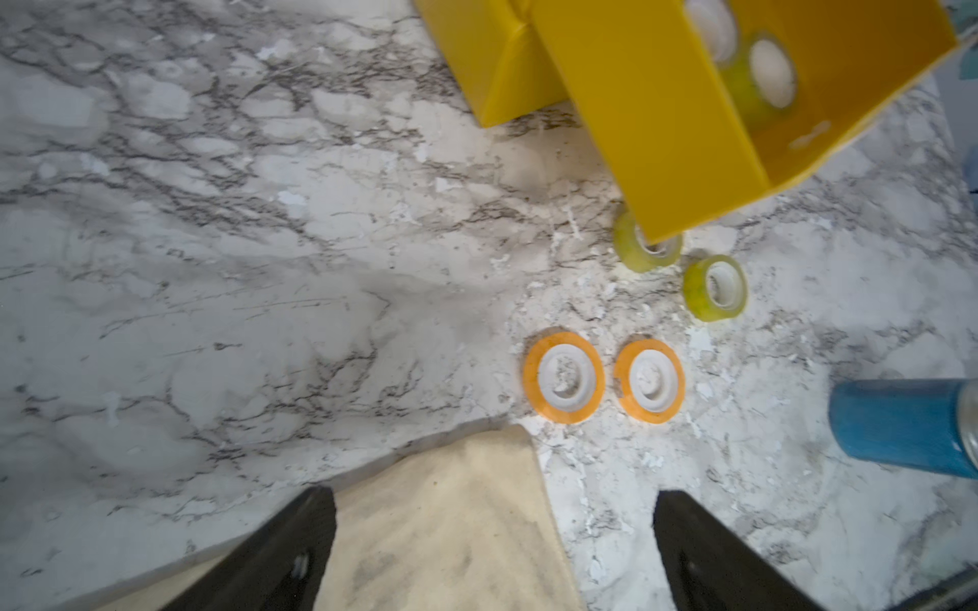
The end effector points straight at the beige cloth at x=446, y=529 after shifting 2.5 cm to the left and 9.2 cm down.
For the fingertips to be even with the beige cloth, the arm must advance 5.2 cm.
